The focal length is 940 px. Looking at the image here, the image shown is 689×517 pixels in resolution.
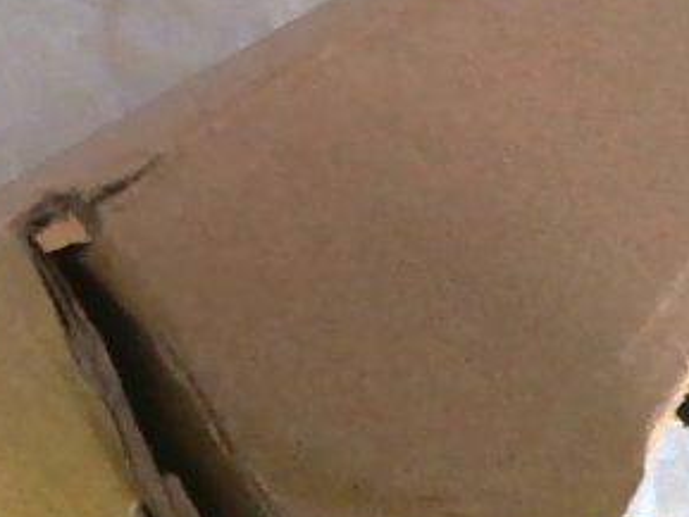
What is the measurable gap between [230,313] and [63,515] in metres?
0.025

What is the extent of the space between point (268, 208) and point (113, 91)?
0.174m

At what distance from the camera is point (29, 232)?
59mm

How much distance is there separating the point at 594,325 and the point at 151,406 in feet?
0.138

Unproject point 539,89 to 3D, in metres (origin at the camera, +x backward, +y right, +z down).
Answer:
(-0.088, 0.018, -0.016)

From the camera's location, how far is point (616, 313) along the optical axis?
8.9cm

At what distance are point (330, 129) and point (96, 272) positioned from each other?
2.2 centimetres

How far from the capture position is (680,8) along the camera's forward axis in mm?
106

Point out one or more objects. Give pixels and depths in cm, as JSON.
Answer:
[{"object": "doubled cardboard", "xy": [427, 251], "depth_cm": 7.6}]

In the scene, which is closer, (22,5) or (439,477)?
(439,477)

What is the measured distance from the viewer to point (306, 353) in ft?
0.219

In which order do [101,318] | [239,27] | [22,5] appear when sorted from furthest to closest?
[239,27] > [22,5] > [101,318]

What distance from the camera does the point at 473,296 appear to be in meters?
0.078

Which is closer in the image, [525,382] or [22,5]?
[525,382]

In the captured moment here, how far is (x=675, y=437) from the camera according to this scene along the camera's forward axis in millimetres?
431

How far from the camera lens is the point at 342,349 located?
69 mm

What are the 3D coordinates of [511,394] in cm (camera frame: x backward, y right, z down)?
(-7.8, 1.3, 1.1)

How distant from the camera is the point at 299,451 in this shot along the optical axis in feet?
0.214
